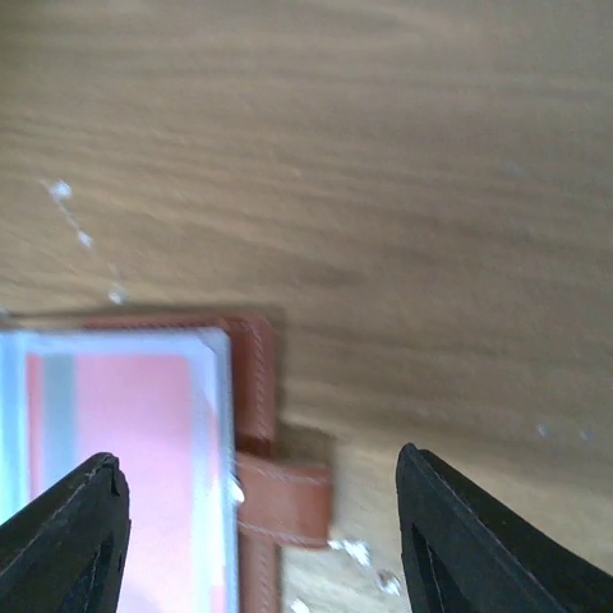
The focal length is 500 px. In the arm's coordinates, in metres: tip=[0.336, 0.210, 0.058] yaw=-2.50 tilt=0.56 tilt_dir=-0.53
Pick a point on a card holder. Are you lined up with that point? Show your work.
Card holder: pixel (285, 511)
Going straight down, the gripper lands at: (302, 434)
Error right in the picture ≈ -0.004 m
Error up in the picture ≈ -0.018 m
Picture right, in the arm's axes = (cos(yaw), sin(yaw)) = (cos(-2.50), sin(-2.50)) = (-0.801, -0.598)
Picture up, in the arm's axes = (-sin(yaw), cos(yaw)) = (0.598, -0.801)
Move = error right × picture right + error up × picture up = -0.004 × (-0.801, -0.598) + (-0.018) × (0.598, -0.801) = (-0.008, 0.017) m
Target = tip + move = (0.336, 0.210) + (-0.008, 0.017) = (0.328, 0.227) m
Distance to move = √((-0.008)² + 0.017²) = 0.019 m
Lined up (within 0.02 m)? 0.019 < 0.02, so yes
